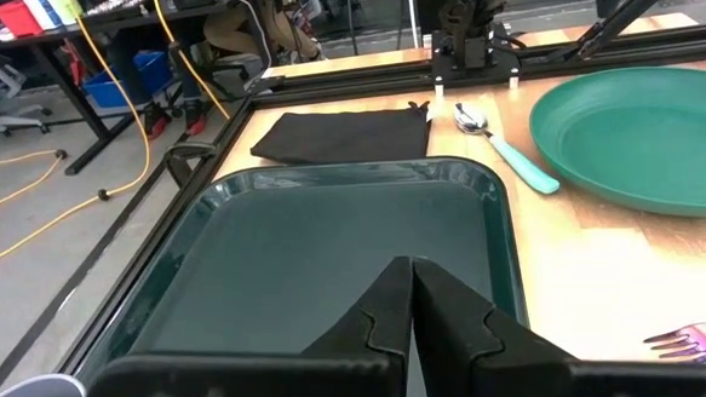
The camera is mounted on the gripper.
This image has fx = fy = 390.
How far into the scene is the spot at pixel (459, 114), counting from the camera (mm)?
The spot at pixel (459, 114) sits about 525 mm away.
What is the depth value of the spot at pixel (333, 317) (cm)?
Depth: 33.8 cm.
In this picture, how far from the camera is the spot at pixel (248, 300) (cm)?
The spot at pixel (248, 300) sits about 37.0 cm away.
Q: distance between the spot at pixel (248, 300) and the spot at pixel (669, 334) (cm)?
About 34.2 cm apart.
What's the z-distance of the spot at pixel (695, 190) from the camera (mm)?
Close to 361 mm.
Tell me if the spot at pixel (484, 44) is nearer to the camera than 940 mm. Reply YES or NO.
YES
